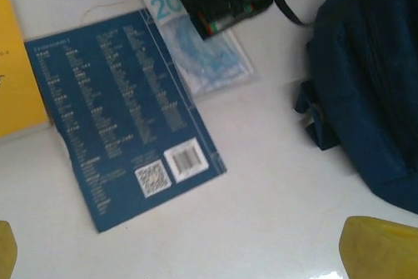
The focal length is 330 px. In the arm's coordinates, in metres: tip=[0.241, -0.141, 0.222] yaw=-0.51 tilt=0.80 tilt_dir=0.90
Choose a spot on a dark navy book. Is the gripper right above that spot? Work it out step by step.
Dark navy book: at (122, 114)
Spot straight below the gripper: (140, 225)
Offset right in the picture ≈ -0.019 m
Offset up in the picture ≈ 0.098 m
Picture right, in the arm's axes = (cos(yaw), sin(yaw)) = (cos(-0.51), sin(-0.51)) = (0.873, -0.488)
Picture up, in the arm's axes = (-sin(yaw), cos(yaw)) = (0.488, 0.873)
Move = offset right × picture right + offset up × picture up = -0.019 × (0.873, -0.488) + 0.098 × (0.488, 0.873) = (0.031, 0.095) m
New position = tip + move = (0.241, -0.141) + (0.031, 0.095) = (0.272, -0.046) m
Distance to move = √(0.031² + 0.095²) = 0.100 m
Lined up (within 0.02 m)? 0.100 ≥ 0.02, so no
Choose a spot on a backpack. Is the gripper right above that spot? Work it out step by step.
Backpack: at (387, 56)
Spot straight below the gripper: (140, 225)
Offset right in the picture ≈ 0.208 m
Offset up in the picture ≈ 0.137 m
Picture right, in the arm's axes = (cos(yaw), sin(yaw)) = (cos(-0.51), sin(-0.51)) = (0.873, -0.488)
Picture up, in the arm's axes = (-sin(yaw), cos(yaw)) = (0.488, 0.873)
Move = offset right × picture right + offset up × picture up = 0.208 × (0.873, -0.488) + 0.137 × (0.488, 0.873) = (0.248, 0.018) m
New position = tip + move = (0.241, -0.141) + (0.248, 0.018) = (0.489, -0.123) m
Distance to move = √(0.248² + 0.018²) = 0.249 m
Lined up (within 0.02 m)? 0.249 ≥ 0.02, so no
